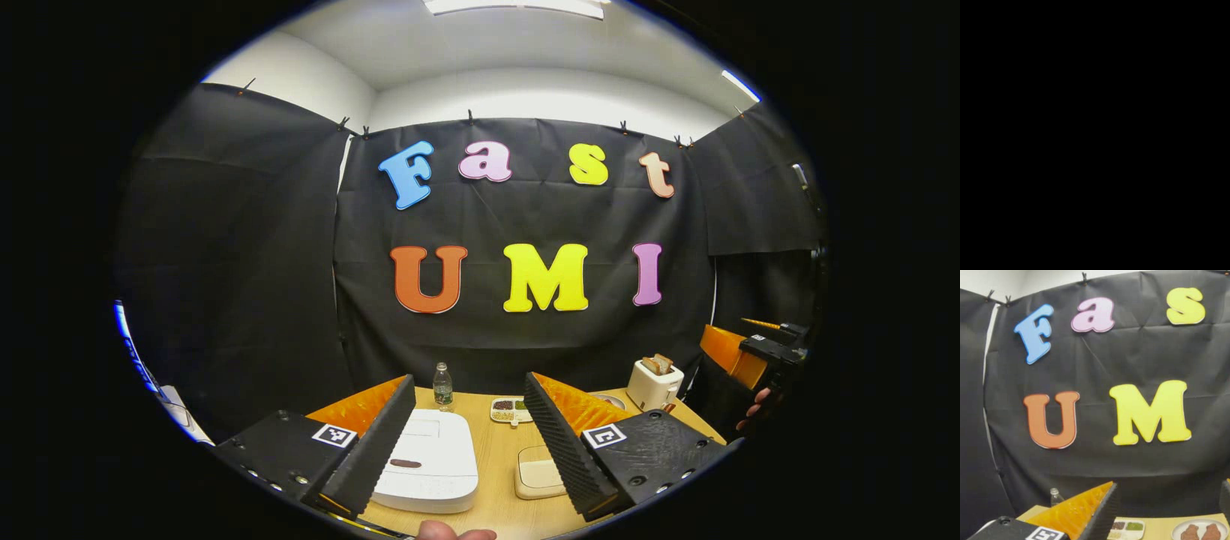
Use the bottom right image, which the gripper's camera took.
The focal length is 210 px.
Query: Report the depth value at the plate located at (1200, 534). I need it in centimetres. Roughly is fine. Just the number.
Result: 54
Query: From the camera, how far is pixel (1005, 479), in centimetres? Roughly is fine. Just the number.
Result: 109
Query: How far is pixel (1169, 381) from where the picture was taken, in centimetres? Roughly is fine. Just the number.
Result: 92
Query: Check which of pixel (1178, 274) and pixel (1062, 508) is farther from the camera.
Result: pixel (1178, 274)
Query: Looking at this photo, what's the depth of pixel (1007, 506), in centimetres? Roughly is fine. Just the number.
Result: 106
